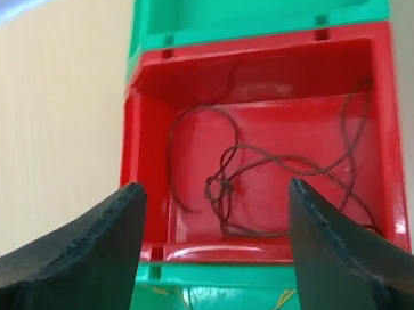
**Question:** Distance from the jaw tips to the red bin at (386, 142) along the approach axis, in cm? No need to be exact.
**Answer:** Approx. 5 cm.

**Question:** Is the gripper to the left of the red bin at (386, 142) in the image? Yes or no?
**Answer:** Yes.

